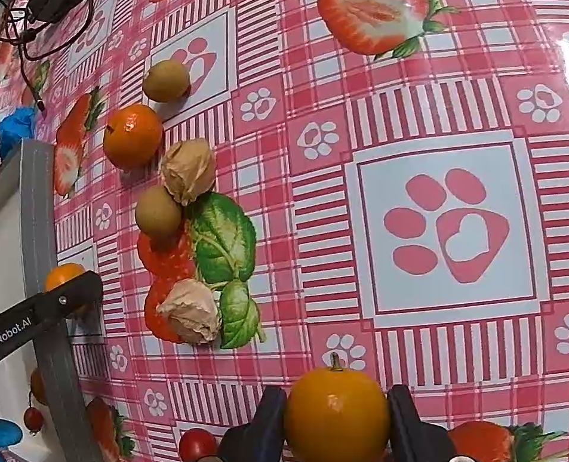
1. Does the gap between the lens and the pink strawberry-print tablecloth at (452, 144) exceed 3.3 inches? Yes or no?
Yes.
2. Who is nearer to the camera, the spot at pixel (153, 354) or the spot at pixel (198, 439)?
The spot at pixel (198, 439).
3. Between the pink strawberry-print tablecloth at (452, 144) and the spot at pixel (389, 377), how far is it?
About 3.9 inches.
